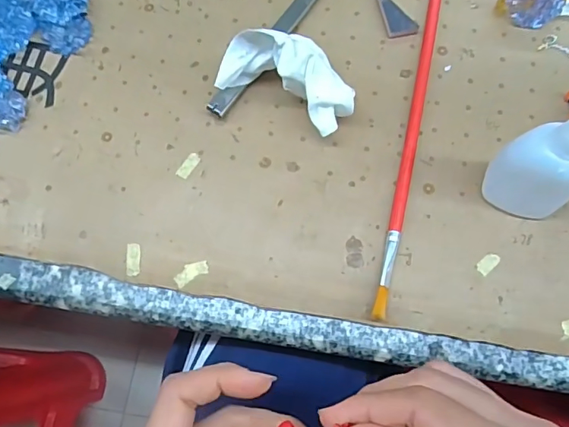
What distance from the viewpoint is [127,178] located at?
29.5cm

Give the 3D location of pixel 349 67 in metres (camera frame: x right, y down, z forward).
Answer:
(0.043, -0.096, 0.317)

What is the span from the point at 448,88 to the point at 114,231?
8.91 inches

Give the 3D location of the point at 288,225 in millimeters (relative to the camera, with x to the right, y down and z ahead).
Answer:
(2, 7, 282)

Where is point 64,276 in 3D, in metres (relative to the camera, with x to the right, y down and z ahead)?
(-0.128, 0.037, 0.285)

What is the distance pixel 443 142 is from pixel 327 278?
0.112 meters

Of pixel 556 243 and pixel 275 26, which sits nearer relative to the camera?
pixel 556 243

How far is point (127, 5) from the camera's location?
0.335 meters

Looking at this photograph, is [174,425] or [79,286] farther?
[79,286]

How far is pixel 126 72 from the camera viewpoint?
320 millimetres

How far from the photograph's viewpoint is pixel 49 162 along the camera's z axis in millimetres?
298

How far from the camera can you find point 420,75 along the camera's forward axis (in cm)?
30.6

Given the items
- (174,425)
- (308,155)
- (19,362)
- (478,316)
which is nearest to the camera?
(174,425)

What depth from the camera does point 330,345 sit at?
27.0 centimetres

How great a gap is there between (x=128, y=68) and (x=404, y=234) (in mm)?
207

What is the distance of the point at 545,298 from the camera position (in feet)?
0.873

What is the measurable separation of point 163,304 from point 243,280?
0.048 meters

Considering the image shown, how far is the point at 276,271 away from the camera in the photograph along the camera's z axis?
0.903 feet

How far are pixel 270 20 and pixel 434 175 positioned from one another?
0.498 ft

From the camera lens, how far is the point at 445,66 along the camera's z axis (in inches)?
12.35

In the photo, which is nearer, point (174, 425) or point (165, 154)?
point (174, 425)

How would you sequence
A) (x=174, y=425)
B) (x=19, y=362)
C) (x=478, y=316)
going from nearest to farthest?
(x=174, y=425), (x=478, y=316), (x=19, y=362)

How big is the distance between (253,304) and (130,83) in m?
0.165
